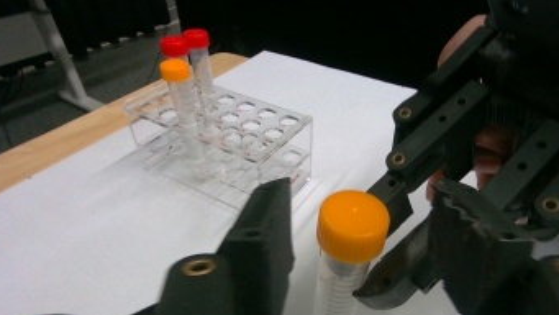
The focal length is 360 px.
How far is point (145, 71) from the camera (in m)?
1.913
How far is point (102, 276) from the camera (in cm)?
27.1
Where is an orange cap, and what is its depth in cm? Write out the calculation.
Pixel: (354, 215)
Endpoints: (345, 262), (359, 193)
Apparent size = √((359 − 345)² + (262 − 193)²) = 70 px
Physical size ≈ 2.3 cm
Depth = focal length × physical size ÷ apparent size = 360 × 2.3 ÷ 70 = 11.8 cm
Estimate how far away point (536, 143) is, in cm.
12.6
